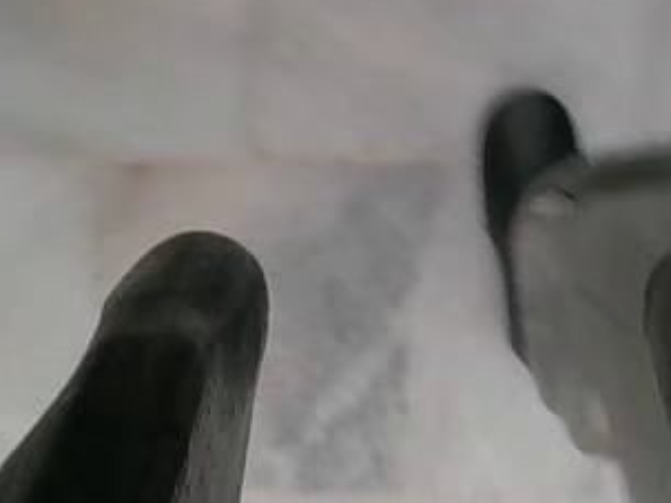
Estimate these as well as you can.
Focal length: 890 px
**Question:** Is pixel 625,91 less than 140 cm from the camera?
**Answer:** yep

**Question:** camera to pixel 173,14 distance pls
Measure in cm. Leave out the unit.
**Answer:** 61.2

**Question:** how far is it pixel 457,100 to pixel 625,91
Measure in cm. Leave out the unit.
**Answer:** 11.6

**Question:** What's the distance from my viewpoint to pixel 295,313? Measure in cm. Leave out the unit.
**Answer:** 63.4

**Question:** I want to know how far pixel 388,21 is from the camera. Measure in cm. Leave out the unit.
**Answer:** 59.9

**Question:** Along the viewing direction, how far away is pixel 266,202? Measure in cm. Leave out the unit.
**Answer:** 62.6

